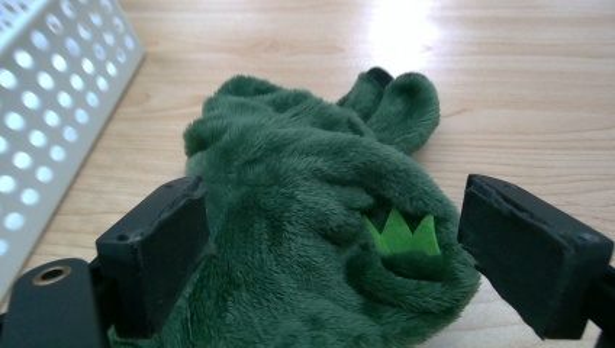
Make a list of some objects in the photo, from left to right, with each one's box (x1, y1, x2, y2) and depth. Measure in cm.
white perforated basket: [0, 0, 144, 299], 19.0 cm
green plush toy: [113, 68, 479, 347], 13.4 cm

